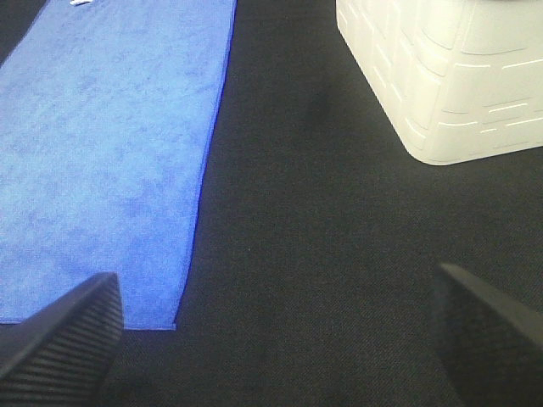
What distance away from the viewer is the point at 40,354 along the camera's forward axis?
81mm

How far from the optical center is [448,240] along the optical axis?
15.46 inches

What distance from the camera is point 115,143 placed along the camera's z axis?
1.588 feet

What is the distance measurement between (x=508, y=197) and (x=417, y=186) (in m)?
0.085

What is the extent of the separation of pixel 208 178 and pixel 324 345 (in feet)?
0.674

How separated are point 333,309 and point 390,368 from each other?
0.061 metres

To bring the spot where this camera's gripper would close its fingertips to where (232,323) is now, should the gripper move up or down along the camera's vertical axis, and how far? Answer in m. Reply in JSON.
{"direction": "down", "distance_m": 0.081}

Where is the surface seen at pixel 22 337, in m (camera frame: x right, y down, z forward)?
(-0.048, 0.029, 0.083)

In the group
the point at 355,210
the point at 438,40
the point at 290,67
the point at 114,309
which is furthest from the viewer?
the point at 290,67

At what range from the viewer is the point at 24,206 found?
0.437 meters

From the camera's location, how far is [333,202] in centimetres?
42.5

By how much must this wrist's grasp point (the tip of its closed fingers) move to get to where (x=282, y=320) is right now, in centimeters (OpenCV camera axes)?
(0.8, 7.9, 23.5)

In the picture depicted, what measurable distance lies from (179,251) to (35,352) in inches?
12.74

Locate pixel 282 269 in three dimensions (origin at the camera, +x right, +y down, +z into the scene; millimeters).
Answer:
(9, 73, 383)

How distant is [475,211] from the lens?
41.0 centimetres

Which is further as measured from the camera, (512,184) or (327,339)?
(512,184)

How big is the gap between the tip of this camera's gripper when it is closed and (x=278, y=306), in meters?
0.252

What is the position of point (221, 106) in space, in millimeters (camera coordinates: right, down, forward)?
(-61, -100, 515)

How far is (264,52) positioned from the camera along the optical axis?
0.574 metres

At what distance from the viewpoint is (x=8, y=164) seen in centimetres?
47.2

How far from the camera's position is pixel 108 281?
110 mm

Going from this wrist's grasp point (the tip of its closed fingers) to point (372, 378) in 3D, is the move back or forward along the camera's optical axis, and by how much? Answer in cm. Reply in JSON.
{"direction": "forward", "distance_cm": 20.5}

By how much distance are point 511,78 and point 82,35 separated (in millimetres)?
548

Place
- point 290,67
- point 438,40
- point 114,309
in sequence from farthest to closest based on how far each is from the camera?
point 290,67, point 438,40, point 114,309

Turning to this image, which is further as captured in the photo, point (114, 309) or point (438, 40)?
point (438, 40)

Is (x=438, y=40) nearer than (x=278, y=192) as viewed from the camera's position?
Yes

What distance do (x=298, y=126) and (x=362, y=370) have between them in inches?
10.56
